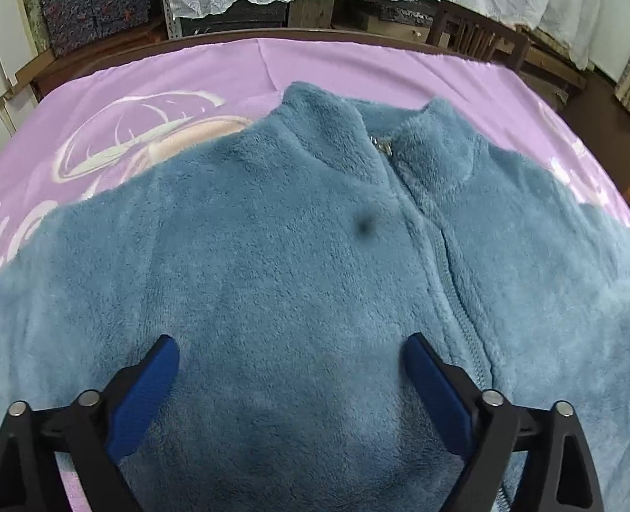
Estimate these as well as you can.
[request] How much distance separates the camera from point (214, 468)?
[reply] About 0.077m.
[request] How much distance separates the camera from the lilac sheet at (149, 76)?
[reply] About 0.263m.
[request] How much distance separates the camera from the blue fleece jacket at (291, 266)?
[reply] About 0.120m.
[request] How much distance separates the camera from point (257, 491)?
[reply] About 0.074m.
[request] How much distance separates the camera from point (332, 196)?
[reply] About 0.145m.
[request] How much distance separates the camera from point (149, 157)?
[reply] About 0.163m.
